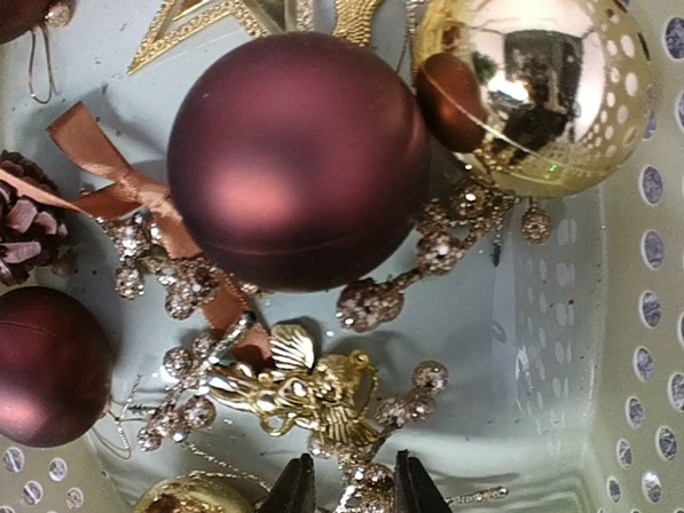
**Scanning the photo from its left edge to its right, does the centre come after or before the shiny gold ball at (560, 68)?**
before

**Which way does the dark red bauble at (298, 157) slide in the picture if it's pulled toward the shiny gold ball, left or right?**
right

**A graduated filter darkens the photo progressively toward its top edge. Which of the dark red bauble or the shiny gold ball gets darkened more?**
the shiny gold ball

**If the photo were a map with north at the top, would the dark red bauble be south of the shiny gold ball?**
yes

